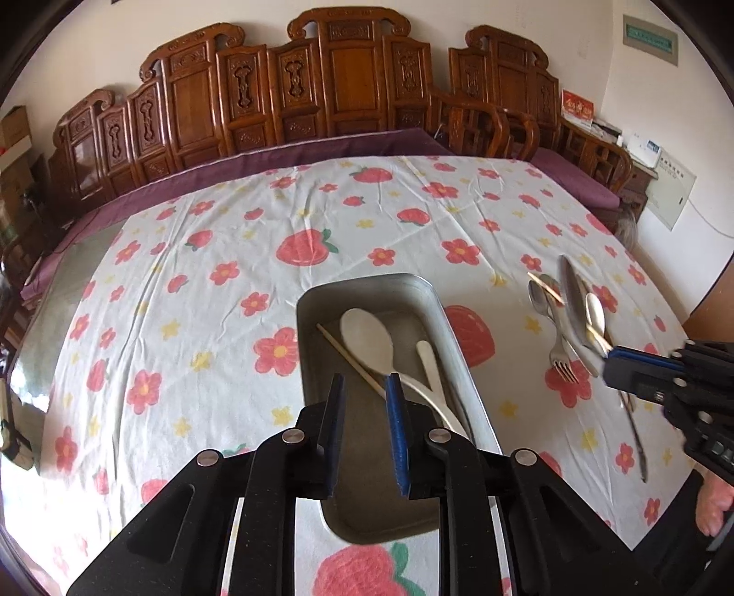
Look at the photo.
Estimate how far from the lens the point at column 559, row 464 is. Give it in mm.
187

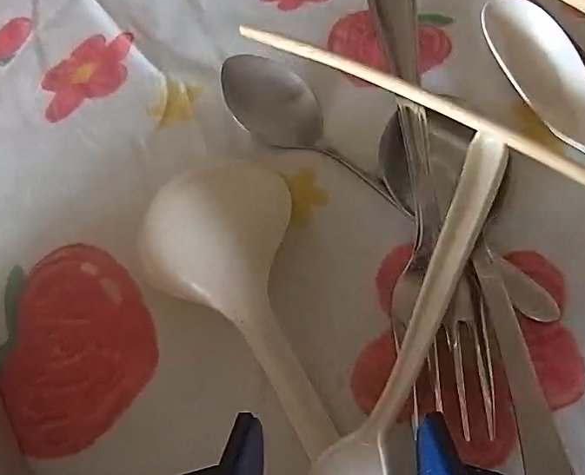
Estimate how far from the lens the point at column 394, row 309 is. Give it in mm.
154

